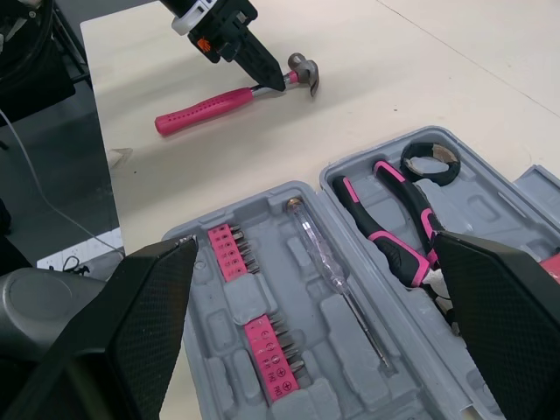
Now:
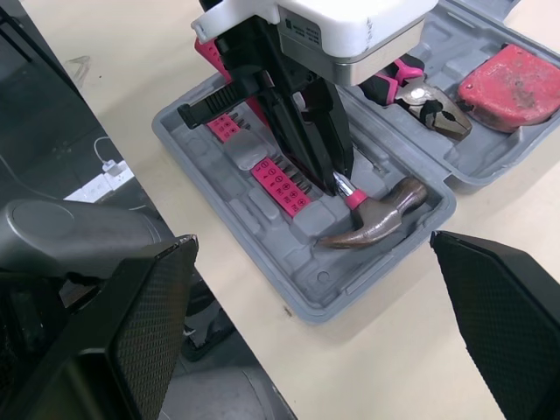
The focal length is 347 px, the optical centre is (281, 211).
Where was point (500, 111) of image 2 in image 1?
hidden
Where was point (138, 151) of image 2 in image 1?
hidden
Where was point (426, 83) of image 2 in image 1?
hidden
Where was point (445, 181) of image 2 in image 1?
[462, 413]
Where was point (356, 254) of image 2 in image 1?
out of view
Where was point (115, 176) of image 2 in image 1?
hidden
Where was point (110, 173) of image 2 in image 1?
hidden
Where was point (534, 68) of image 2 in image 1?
out of view
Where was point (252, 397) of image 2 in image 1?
out of view
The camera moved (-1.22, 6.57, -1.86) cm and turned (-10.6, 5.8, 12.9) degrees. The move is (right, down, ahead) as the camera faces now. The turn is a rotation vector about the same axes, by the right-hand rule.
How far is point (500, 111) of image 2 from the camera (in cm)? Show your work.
In image 1: hidden, so can't triangulate
Depth by eye ≈ 22.1 cm
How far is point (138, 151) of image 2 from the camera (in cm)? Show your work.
In image 1: hidden, so can't triangulate
Depth by eye ≈ 27.7 cm
